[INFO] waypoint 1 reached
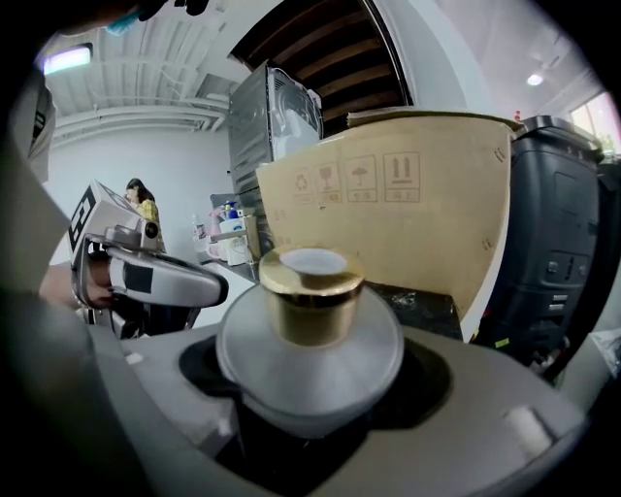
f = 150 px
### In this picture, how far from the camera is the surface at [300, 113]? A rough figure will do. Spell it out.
Seventy-seven centimetres.

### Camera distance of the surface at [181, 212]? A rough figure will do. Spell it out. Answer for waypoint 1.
One hundred sixty-nine centimetres.

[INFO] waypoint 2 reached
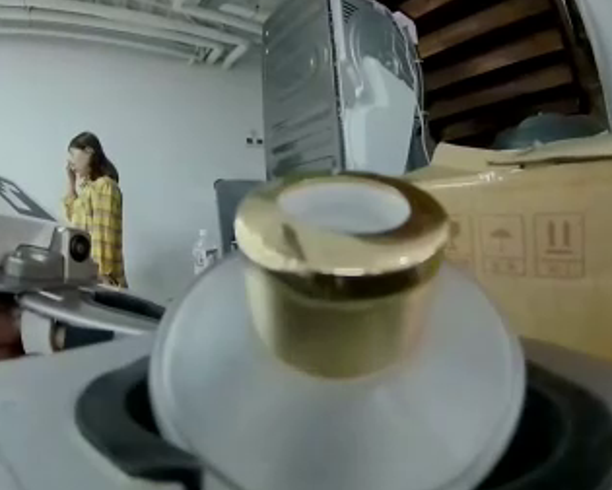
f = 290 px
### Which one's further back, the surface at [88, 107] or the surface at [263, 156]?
The surface at [263, 156].

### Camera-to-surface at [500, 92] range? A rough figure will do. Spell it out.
One hundred seventy-two centimetres.

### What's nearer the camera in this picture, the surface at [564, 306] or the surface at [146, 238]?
The surface at [564, 306].

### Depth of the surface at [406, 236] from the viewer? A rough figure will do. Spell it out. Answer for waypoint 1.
Twenty-one centimetres.

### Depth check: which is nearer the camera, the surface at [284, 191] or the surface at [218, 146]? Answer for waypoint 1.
The surface at [284, 191].

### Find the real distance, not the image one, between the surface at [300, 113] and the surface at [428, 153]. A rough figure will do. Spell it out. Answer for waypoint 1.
One hundred two centimetres.

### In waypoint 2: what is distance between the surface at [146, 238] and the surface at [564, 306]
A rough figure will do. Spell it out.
Two hundred fifty-five centimetres.

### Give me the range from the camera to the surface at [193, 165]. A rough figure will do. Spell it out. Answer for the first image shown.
One hundred seventy-three centimetres.

